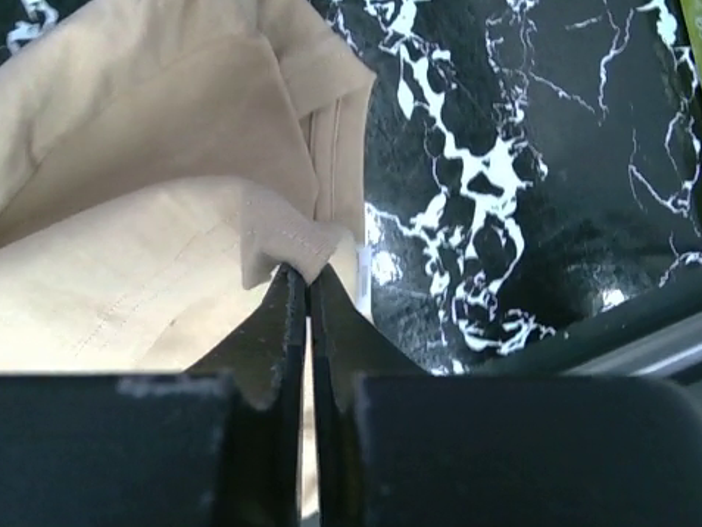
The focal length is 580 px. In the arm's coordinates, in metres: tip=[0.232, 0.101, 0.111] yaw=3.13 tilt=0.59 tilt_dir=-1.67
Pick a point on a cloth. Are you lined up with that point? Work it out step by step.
Cloth: at (164, 150)
Going straight down, the gripper lands at: (298, 189)
Offset right in the picture ≈ -0.052 m
Offset up in the picture ≈ 0.017 m
Picture right, in the arm's axes = (cos(yaw), sin(yaw)) = (cos(3.13), sin(3.13)) = (-1.000, 0.012)
Picture up, in the arm's axes = (-sin(yaw), cos(yaw)) = (-0.012, -1.000)
Move = offset right × picture right + offset up × picture up = -0.052 × (-1.000, 0.012) + 0.017 × (-0.012, -1.000) = (0.052, -0.018) m
Goal = tip + move = (0.232, 0.101) + (0.052, -0.018) = (0.284, 0.083) m
Length of the move = √(0.052² + (-0.018)²) = 0.055 m
Lined up (within 0.02 m)? 0.055 ≥ 0.02, so no
